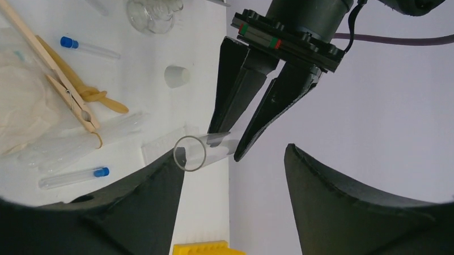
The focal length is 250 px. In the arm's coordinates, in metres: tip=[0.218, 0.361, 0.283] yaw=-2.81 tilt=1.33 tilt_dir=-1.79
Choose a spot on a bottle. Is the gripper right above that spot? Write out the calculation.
Bottle: pixel (151, 8)
Going straight down, the gripper lands at: (219, 150)
Error right in the image ≈ 0.144 m (as if seen from straight overhead; perspective puts the point's pixel left of the landing spot)
Error up in the image ≈ 0.224 m
Image right, in the arm's axes = (cos(yaw), sin(yaw)) = (cos(-2.81), sin(-2.81)) = (-0.946, -0.326)
Image up, in the arm's axes = (-sin(yaw), cos(yaw)) = (0.326, -0.946)
Move = error right · image right + error up · image up = 0.144 · (-0.946, -0.326) + 0.224 · (0.326, -0.946) = (-0.063, -0.259) m
Target = tip + move = (0.218, 0.361) + (-0.063, -0.259) = (0.155, 0.102) m
Distance to move = √((-0.063)² + (-0.259)²) = 0.267 m
Lined up (within 0.02 m)? 0.267 ≥ 0.02, so no
